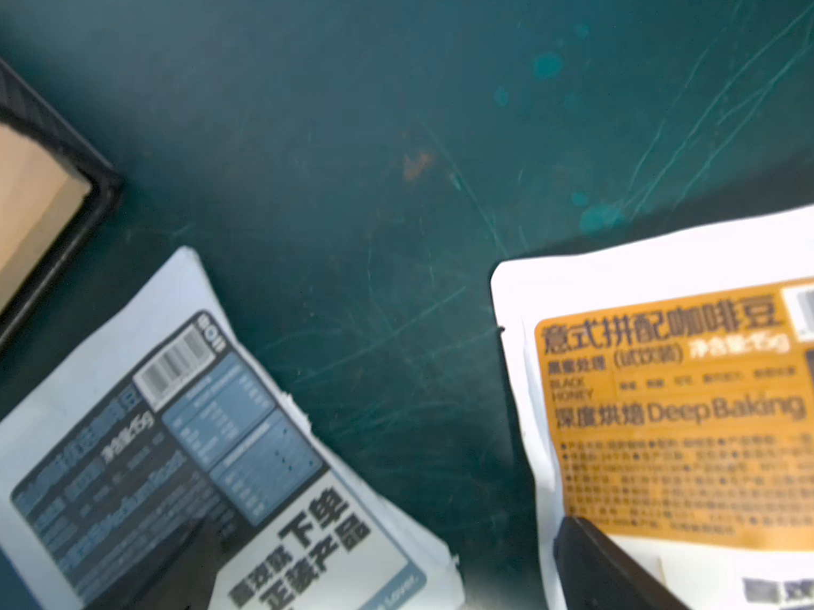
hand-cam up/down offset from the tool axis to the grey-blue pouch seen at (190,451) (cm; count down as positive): -0.9
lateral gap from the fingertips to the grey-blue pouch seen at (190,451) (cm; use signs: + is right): -5.5
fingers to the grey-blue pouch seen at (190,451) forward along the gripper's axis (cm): 1.0
